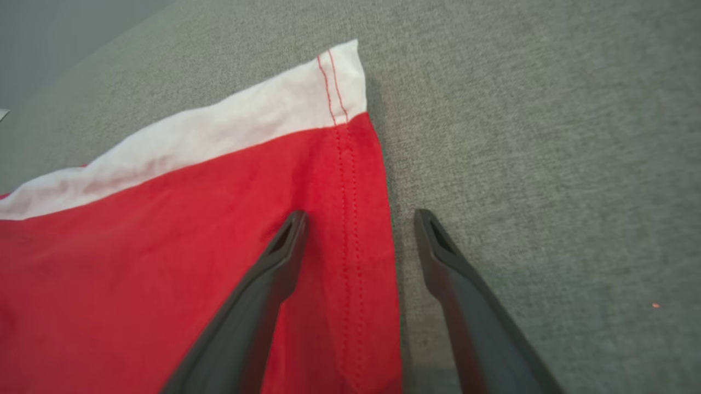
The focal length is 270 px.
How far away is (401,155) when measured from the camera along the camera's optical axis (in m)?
0.10

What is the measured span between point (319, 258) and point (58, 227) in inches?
7.19

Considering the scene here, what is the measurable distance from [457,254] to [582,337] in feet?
0.14

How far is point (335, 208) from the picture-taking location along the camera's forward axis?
0.11 meters

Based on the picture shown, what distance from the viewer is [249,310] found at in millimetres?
70

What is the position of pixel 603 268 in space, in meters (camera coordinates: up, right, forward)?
(-0.016, 0.075, 0.078)

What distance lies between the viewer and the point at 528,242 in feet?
0.28

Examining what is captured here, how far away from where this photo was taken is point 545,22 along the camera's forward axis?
100mm

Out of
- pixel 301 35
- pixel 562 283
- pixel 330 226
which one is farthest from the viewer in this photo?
pixel 301 35

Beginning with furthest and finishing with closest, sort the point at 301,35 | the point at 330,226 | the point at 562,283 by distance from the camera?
the point at 301,35
the point at 330,226
the point at 562,283

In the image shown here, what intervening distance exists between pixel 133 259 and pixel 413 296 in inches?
5.48

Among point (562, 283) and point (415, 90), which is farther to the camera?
point (415, 90)

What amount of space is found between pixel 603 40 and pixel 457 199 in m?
0.08

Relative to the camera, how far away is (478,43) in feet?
0.35

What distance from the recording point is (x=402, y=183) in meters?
0.10

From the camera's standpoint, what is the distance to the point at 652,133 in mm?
81

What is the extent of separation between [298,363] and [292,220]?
2.04 inches

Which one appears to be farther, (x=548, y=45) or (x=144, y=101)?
(x=144, y=101)

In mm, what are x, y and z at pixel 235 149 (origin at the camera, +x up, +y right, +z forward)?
(34, -57, 133)

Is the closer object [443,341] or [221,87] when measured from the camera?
[443,341]

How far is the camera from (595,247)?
8.0 centimetres

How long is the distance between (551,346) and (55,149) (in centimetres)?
32.5

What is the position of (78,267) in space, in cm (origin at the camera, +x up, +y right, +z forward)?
(-2.9, -15.6, 14.7)
